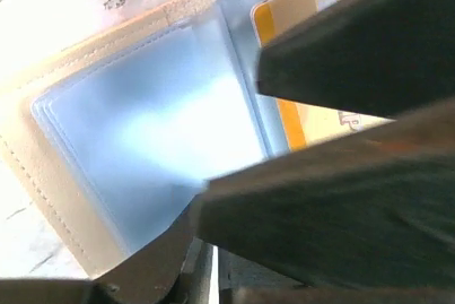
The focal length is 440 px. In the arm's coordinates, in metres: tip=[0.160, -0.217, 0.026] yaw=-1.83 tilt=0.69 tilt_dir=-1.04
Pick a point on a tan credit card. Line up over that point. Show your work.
Tan credit card: at (309, 123)
Spot straight below the gripper: (192, 193)
Gap right in the image ≈ 0.045 m
Gap up in the image ≈ 0.021 m
Image right, in the arm's axes = (cos(yaw), sin(yaw)) = (cos(-1.83), sin(-1.83)) = (-0.256, -0.967)
Image up, in the arm's axes = (-sin(yaw), cos(yaw)) = (0.967, -0.256)
Move = gap right × image right + gap up × image up = 0.045 × (-0.256, -0.967) + 0.021 × (0.967, -0.256) = (0.009, -0.049) m
New position = tip + move = (0.160, -0.217) + (0.009, -0.049) = (0.169, -0.266) m
Distance to move = √(0.009² + (-0.049)²) = 0.050 m
Lined up already (within 0.02 m)? 0.050 ≥ 0.02, so no
